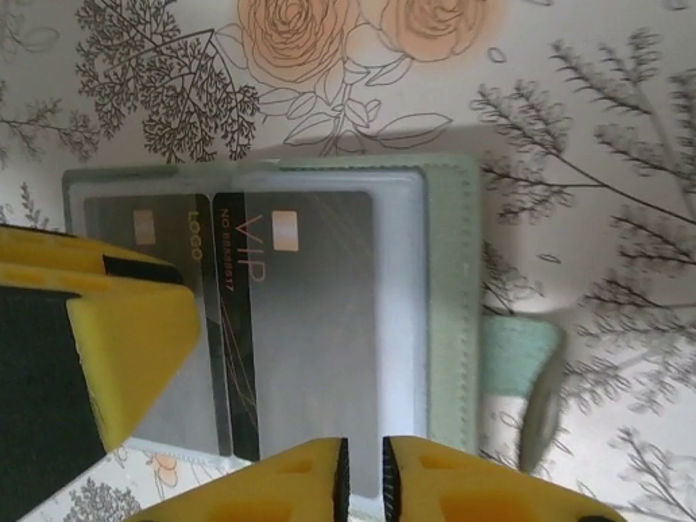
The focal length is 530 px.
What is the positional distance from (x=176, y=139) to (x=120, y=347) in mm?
86

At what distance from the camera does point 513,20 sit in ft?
0.403

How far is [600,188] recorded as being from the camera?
120 mm

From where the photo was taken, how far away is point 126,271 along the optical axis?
0.149m

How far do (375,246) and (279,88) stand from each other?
55 mm

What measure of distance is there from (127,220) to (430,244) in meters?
0.101

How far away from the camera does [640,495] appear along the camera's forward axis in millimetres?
127

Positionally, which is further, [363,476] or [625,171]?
[363,476]

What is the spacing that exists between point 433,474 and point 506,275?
0.071 metres

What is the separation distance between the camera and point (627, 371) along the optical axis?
12.4 centimetres

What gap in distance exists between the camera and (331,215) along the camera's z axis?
143 millimetres

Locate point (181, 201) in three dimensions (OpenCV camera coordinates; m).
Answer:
(-0.051, -0.018, 0.163)

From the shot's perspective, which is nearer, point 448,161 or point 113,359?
point 113,359

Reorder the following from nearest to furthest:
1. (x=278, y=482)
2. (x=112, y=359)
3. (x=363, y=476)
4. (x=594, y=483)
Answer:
1. (x=278, y=482)
2. (x=112, y=359)
3. (x=594, y=483)
4. (x=363, y=476)

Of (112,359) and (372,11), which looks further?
(372,11)

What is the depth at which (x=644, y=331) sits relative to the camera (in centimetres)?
12.1

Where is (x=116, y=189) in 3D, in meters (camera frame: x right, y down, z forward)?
(-0.077, -0.024, 0.176)

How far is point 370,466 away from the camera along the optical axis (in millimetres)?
152

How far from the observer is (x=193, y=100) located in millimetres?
169

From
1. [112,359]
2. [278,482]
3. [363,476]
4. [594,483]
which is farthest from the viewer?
[363,476]

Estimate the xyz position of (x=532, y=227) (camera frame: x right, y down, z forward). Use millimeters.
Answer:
(45, -8, 129)

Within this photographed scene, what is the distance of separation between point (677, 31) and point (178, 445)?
191mm
